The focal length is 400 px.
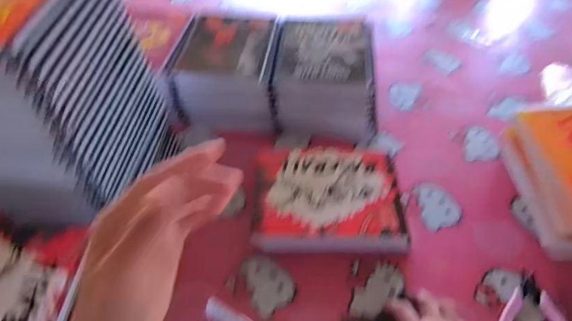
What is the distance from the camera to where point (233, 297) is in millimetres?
522

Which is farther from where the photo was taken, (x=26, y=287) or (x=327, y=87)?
(x=327, y=87)

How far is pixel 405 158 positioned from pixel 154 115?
0.401m

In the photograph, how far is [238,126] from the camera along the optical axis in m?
0.745

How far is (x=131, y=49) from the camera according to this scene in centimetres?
50.2

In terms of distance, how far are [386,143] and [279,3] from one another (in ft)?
1.851

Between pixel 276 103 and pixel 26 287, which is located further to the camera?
pixel 276 103

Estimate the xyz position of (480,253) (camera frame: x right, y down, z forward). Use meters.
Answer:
(0.265, 0.126, 0.550)

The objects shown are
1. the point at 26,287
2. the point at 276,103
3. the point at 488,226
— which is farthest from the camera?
the point at 276,103

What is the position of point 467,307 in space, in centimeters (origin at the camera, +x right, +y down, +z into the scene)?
(22.7, 18.4, 50.6)

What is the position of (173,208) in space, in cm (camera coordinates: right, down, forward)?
(-6.2, 2.7, 22.4)

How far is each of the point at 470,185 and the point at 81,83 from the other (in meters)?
0.551

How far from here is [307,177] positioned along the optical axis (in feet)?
1.891

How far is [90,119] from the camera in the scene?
41.9 centimetres

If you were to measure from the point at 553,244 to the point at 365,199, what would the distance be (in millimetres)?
243

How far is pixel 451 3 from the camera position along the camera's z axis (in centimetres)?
106.2

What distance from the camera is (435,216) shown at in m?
0.593

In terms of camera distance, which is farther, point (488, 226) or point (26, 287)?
point (488, 226)

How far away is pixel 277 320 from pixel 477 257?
0.926ft

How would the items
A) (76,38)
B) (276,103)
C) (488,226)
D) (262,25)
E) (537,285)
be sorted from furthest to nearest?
(262,25)
(276,103)
(488,226)
(537,285)
(76,38)

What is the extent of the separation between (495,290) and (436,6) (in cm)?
79.4

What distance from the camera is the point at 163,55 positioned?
65.5cm

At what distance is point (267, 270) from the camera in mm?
541
